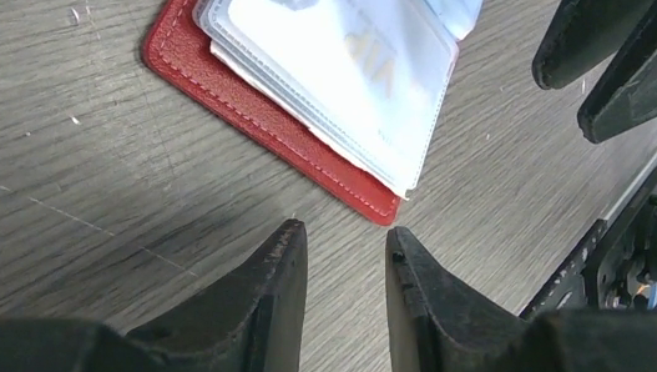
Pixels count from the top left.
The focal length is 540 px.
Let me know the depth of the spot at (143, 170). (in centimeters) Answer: 13.1 centimeters.
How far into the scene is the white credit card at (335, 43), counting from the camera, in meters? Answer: 0.155 meters.
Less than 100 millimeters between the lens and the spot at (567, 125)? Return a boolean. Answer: False
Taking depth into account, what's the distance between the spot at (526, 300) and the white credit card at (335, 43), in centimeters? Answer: 20.2 centimeters.
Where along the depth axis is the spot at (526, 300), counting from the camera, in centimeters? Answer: 29.2 centimeters.
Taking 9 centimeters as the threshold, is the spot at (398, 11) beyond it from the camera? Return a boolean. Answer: True
